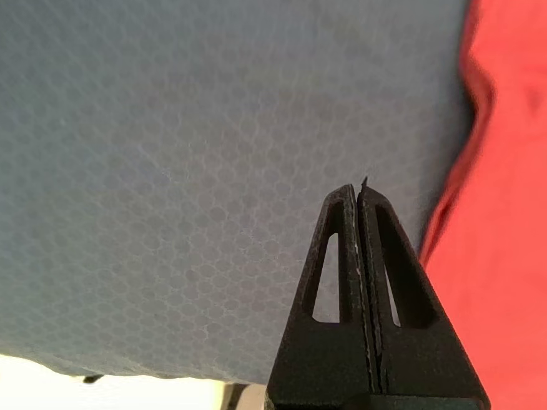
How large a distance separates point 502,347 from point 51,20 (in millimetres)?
290

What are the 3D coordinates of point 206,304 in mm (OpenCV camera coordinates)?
(-32, 49, 202)

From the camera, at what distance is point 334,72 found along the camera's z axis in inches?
7.30

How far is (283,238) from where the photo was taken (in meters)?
0.192

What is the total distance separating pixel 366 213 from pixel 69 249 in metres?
0.149

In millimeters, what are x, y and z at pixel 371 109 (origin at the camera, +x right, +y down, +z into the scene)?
(46, -45, 186)

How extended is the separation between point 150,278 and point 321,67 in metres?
0.127

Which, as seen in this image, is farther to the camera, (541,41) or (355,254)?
(541,41)

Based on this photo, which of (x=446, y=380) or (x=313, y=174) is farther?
(x=313, y=174)

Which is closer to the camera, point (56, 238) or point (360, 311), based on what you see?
point (360, 311)

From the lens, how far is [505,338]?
230 millimetres

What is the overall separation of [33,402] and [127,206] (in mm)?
803

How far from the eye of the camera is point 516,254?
22.7 cm

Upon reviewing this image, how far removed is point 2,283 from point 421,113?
0.704ft

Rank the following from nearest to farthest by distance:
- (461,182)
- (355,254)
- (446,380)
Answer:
(446,380) < (355,254) < (461,182)

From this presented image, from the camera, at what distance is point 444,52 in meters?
0.186

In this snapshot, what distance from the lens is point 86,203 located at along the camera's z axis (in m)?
0.192

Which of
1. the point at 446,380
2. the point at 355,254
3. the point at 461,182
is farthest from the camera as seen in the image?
the point at 461,182

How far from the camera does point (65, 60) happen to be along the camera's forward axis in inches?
7.41

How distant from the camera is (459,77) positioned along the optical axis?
0.615 feet

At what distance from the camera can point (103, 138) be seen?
188 millimetres

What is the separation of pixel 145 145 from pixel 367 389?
0.490ft

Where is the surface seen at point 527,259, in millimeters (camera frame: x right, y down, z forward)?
(153, 33, 227)
